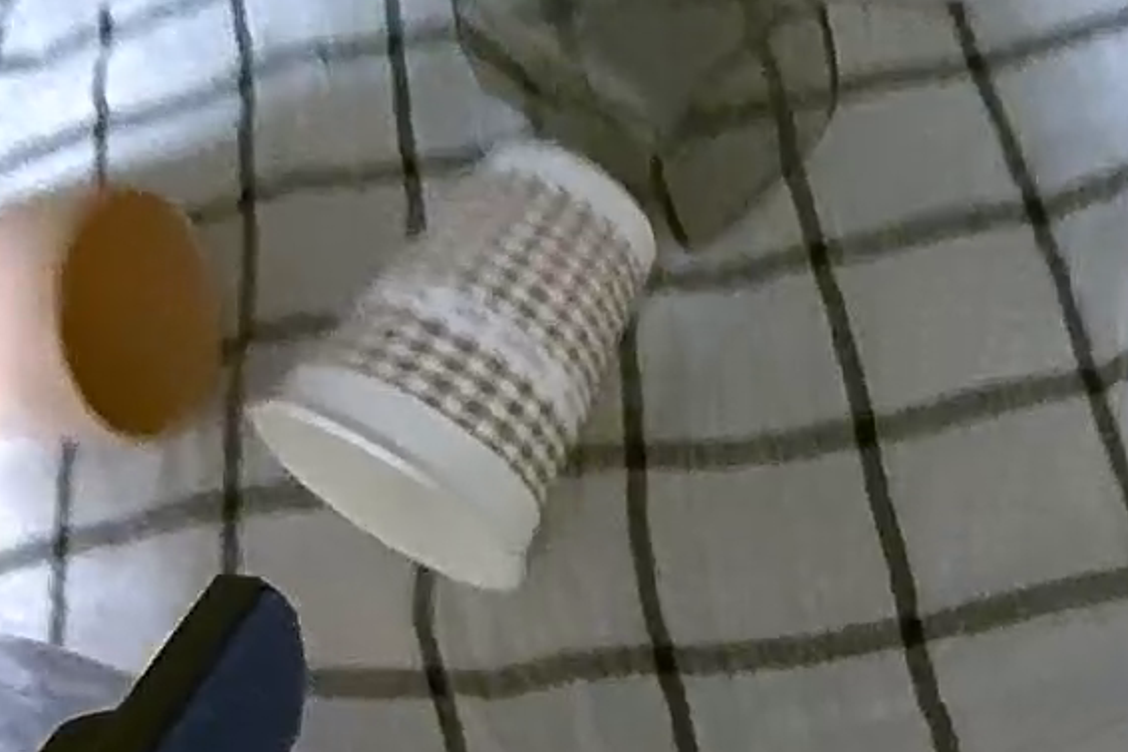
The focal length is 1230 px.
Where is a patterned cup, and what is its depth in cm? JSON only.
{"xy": [433, 417], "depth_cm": 25.4}
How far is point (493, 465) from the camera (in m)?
0.257
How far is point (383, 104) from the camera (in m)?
0.366
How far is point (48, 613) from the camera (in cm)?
29.8
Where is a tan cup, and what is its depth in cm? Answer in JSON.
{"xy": [100, 282], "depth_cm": 31.6}
